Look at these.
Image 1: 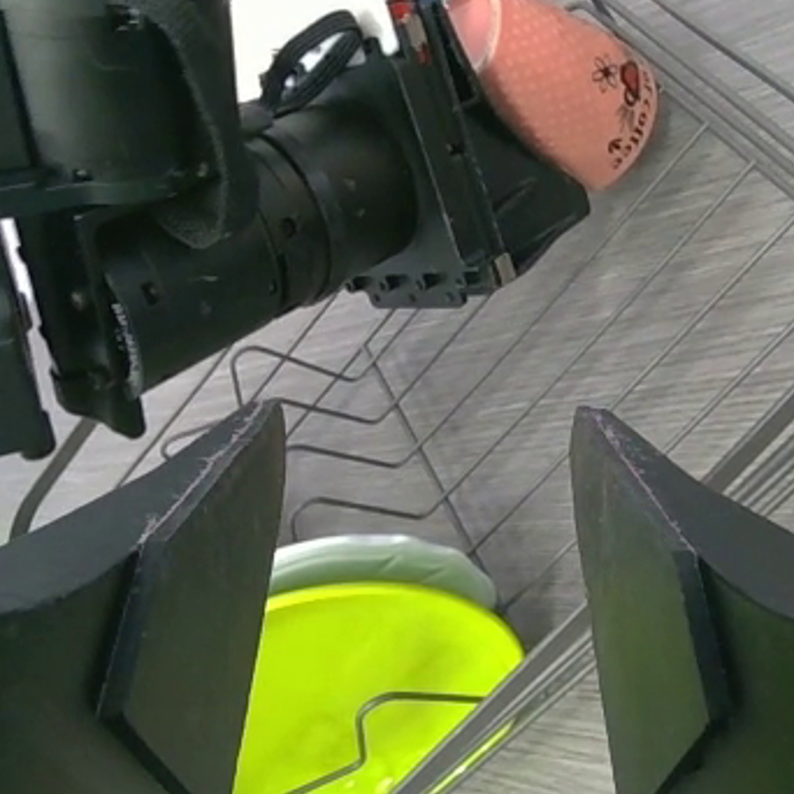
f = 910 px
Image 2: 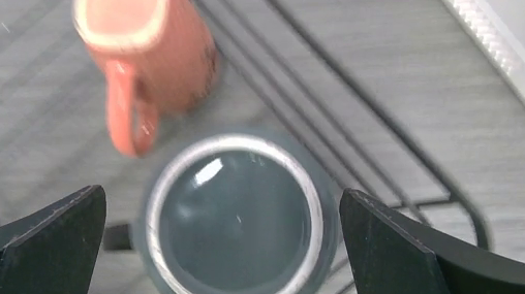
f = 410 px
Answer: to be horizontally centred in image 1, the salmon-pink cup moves left.
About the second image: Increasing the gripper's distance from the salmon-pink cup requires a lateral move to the right.
